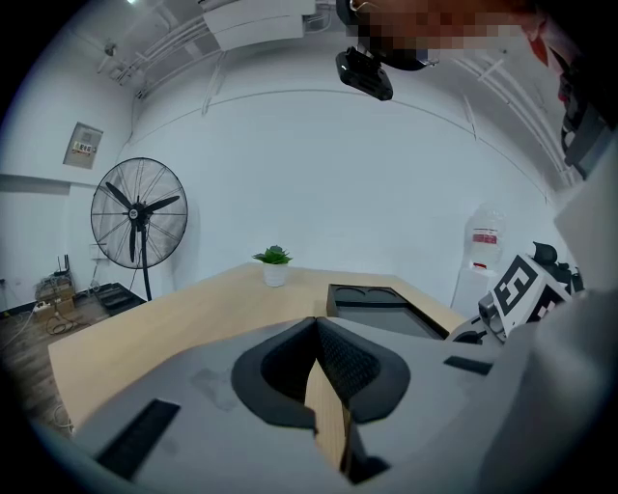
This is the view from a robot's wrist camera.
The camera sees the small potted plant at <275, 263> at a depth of 0.52 meters.
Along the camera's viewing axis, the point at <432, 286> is 0.87 meters out.
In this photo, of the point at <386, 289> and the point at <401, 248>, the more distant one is the point at <401, 248>.
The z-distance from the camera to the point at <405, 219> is 0.85 meters.
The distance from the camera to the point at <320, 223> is 0.88 meters.
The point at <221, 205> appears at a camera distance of 0.90 meters.
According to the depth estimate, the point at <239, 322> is 0.29 meters from the camera.
